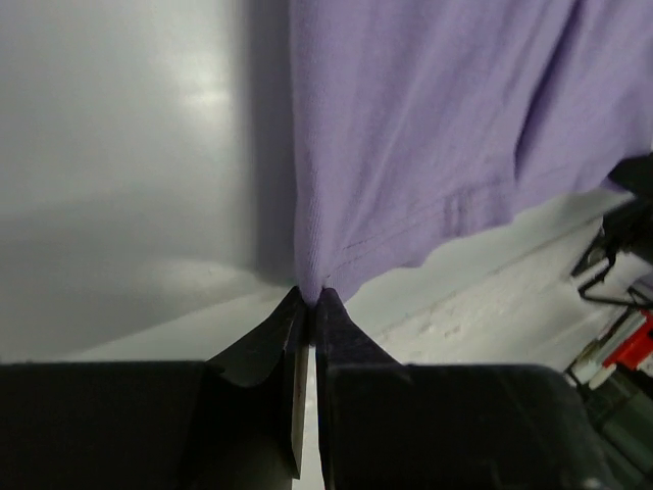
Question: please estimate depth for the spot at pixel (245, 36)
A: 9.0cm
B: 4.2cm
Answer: A

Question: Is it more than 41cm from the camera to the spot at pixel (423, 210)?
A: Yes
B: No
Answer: B

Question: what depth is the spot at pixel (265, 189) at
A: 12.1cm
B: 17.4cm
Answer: A

